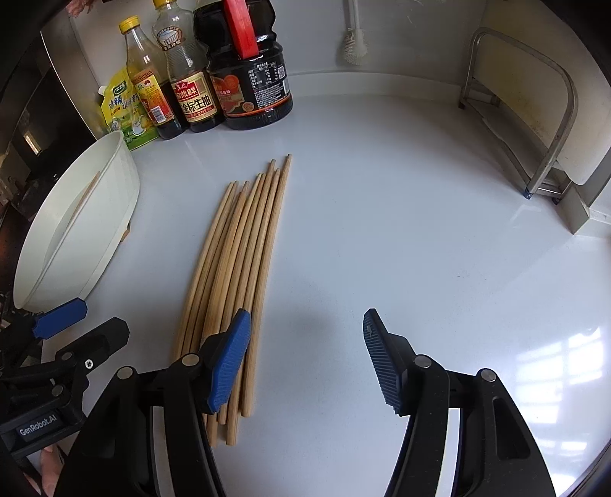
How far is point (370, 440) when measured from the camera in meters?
0.11

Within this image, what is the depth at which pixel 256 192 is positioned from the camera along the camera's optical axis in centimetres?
20.8

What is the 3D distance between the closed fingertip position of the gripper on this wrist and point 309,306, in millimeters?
29

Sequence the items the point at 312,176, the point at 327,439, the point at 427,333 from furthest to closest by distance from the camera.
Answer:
1. the point at 312,176
2. the point at 427,333
3. the point at 327,439

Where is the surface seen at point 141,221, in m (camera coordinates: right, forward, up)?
(-0.193, 0.223, 0.045)

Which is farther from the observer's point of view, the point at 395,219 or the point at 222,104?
the point at 222,104

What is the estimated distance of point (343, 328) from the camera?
0.15 metres

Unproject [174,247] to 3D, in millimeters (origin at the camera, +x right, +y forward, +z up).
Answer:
(-126, 197, 13)

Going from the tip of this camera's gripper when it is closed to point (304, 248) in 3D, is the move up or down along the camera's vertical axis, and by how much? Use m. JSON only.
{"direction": "up", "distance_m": 0.046}

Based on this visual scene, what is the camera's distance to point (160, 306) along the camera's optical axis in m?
0.17

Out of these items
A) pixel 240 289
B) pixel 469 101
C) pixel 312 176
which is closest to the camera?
pixel 240 289

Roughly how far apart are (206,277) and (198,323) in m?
0.04

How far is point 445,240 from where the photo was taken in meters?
0.17

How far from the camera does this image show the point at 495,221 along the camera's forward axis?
17.0 cm

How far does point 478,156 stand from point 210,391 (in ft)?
1.10

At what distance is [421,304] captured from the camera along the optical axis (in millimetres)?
148

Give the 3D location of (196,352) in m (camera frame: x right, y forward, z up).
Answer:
(-0.080, 0.147, -0.066)

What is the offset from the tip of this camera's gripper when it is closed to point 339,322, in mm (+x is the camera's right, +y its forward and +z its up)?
(20, 21, -4)

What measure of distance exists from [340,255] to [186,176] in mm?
212

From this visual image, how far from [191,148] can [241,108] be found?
9.5 centimetres

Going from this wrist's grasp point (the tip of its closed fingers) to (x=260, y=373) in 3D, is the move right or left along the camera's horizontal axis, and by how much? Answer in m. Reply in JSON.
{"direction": "left", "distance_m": 0.031}

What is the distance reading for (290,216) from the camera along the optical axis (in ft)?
0.64

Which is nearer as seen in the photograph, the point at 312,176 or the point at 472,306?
the point at 472,306

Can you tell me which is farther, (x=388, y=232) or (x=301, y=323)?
(x=388, y=232)

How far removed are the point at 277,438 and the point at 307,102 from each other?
39.7 cm

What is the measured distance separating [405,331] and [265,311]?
9.6 cm

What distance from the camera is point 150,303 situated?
0.17 metres
